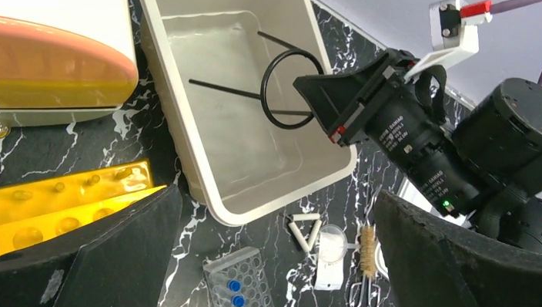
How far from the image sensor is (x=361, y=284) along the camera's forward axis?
0.61 meters

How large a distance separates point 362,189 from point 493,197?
15.45 inches

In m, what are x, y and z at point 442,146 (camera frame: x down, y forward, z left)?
(-0.006, 0.271, -0.142)

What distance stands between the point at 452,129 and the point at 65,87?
1.065 ft

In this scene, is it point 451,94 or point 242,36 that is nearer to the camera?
point 242,36

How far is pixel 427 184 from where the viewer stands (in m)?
0.28

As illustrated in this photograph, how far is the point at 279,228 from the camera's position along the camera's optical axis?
53.8cm

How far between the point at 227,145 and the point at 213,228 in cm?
12.4

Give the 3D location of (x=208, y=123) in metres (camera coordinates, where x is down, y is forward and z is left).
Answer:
(-0.045, 0.494, 0.092)

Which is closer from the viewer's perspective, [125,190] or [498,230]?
[498,230]

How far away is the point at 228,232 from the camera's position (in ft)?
1.62

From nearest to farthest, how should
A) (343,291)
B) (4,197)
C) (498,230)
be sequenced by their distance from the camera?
(498,230), (4,197), (343,291)

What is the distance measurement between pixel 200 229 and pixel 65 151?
19.6 cm

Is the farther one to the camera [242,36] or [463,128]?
[242,36]

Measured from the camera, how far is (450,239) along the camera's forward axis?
0.09 meters

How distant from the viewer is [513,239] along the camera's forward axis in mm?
239

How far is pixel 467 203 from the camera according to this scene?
258 millimetres

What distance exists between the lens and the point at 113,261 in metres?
0.09

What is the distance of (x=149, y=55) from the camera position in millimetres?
437

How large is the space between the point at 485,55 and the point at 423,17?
0.618 ft

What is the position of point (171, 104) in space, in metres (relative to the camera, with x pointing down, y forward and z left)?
(-0.061, 0.418, 0.124)

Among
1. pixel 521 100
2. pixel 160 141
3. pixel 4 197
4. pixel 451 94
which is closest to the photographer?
pixel 521 100

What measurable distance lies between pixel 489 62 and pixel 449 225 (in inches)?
31.92
